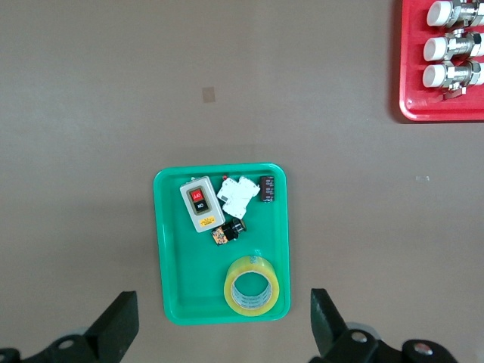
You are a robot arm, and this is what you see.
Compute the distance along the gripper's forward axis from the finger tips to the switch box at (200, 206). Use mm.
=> About 398 millimeters, forward only.
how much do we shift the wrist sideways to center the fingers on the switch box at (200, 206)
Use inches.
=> Something like 2.9 inches left.
